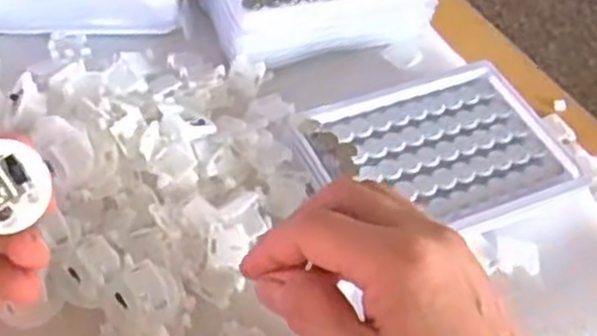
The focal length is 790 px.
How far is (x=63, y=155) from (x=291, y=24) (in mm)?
159

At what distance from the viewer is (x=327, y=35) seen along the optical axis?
47.5 cm

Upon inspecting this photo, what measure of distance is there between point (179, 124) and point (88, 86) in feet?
0.18

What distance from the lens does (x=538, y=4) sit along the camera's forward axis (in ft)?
5.74

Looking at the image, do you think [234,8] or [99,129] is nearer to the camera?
[99,129]

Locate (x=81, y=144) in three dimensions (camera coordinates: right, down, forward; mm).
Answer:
(-106, -11, 381)

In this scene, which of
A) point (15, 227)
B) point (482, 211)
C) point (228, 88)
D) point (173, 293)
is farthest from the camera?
point (228, 88)

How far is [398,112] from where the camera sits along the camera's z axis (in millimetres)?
435

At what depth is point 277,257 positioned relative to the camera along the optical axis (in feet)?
1.01

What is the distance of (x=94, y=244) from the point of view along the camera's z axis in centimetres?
35.9

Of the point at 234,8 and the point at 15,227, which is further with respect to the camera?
the point at 234,8

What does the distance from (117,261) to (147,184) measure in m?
0.06

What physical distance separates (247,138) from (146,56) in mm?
90

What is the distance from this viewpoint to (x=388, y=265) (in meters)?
0.27

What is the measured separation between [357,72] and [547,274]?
0.17m

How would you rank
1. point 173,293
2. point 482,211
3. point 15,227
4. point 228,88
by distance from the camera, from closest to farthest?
point 15,227 → point 173,293 → point 482,211 → point 228,88

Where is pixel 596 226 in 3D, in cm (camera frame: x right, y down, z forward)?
(15.4, 3.0, 41.8)

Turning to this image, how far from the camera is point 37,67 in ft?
1.47

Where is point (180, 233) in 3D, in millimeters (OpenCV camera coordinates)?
(-58, 32, 381)

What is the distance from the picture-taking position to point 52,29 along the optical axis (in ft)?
1.55

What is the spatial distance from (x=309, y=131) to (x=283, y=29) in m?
0.08

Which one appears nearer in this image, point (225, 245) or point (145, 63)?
point (225, 245)

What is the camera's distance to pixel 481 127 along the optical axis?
1.419 feet
